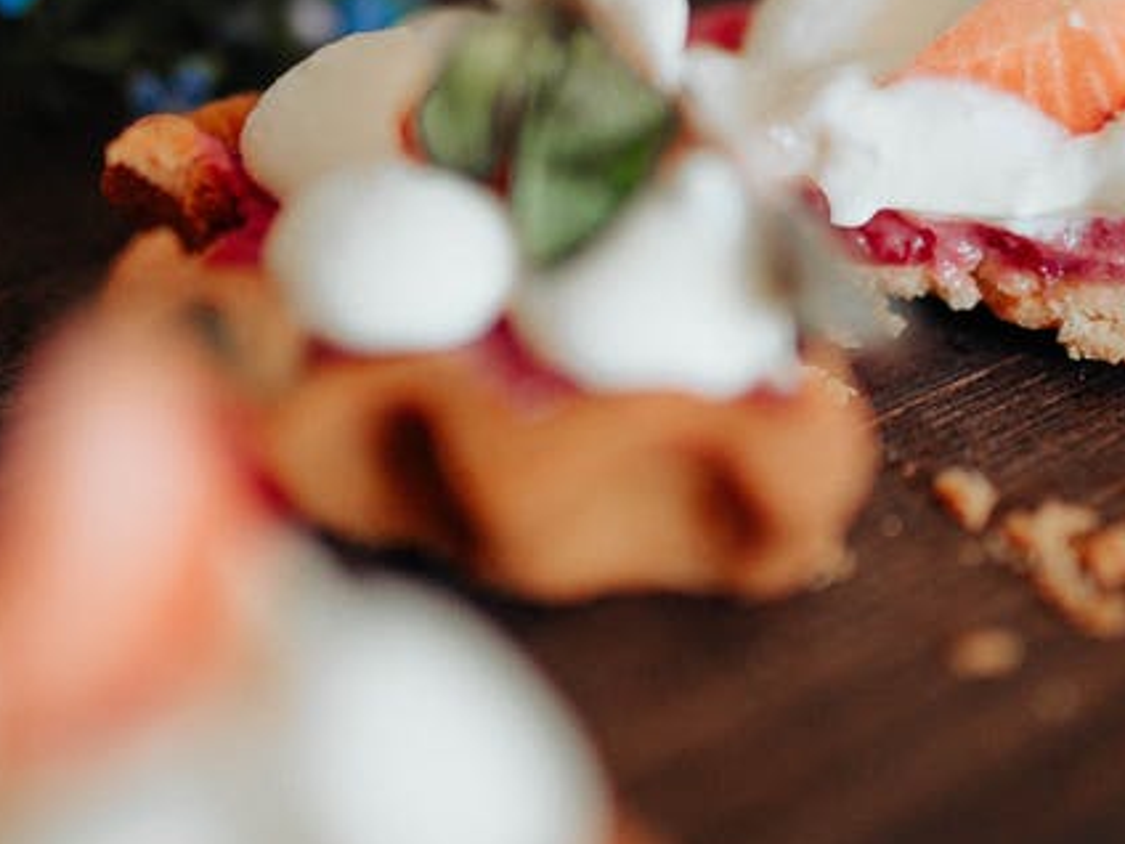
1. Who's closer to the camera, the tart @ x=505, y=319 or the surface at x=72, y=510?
The surface at x=72, y=510 sits closer.
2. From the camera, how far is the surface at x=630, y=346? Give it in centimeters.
23.8 cm.
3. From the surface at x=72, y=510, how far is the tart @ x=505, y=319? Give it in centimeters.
Looks like 5.7 cm.
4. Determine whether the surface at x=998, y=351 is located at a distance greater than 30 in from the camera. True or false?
False.
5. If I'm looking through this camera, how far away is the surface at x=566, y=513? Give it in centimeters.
24.1 cm, roughly.
